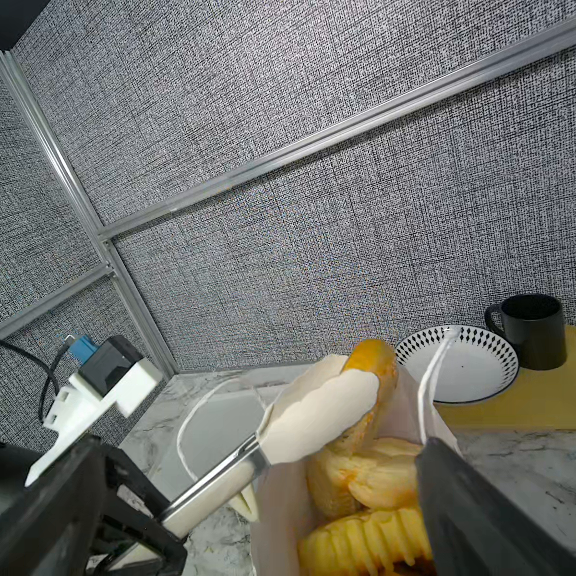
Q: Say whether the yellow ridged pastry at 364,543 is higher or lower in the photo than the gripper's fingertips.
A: The yellow ridged pastry at 364,543 is lower in the photo.
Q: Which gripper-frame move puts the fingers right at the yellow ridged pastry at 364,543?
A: You'd move 3.4 inches to the right, 8.3 inches down and 3.3 inches forward.
